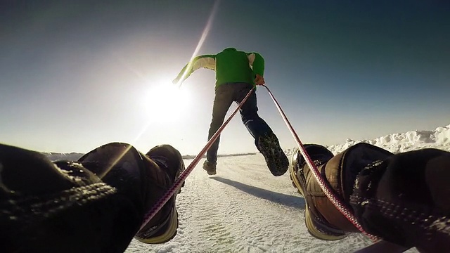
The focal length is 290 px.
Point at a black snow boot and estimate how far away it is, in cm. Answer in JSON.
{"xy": [273, 154], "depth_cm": 159.2}
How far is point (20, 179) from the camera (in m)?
0.411
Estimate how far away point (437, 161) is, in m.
0.474
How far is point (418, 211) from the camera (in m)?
0.470
